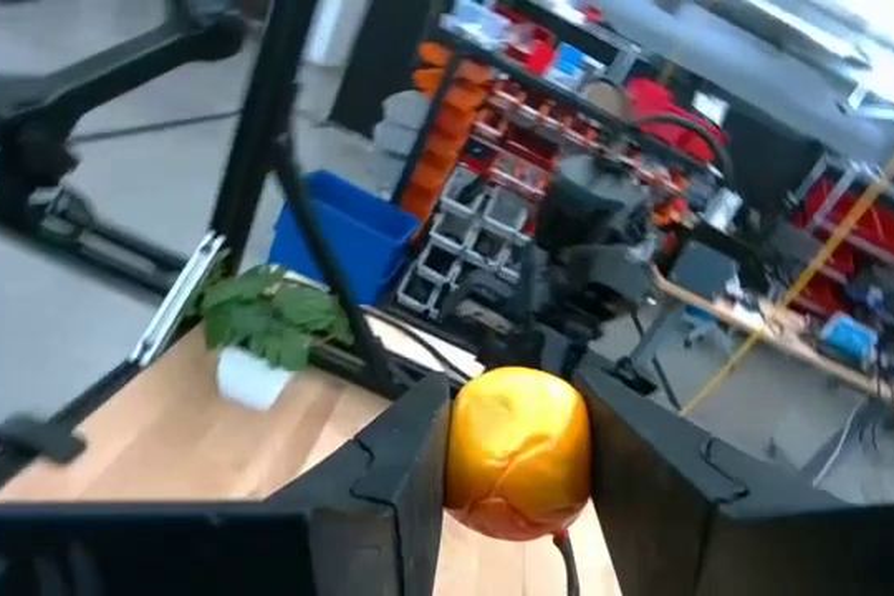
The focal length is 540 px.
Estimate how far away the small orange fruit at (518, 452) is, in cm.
9.1
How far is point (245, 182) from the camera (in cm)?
55.5
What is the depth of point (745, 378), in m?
4.060
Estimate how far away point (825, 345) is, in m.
2.417
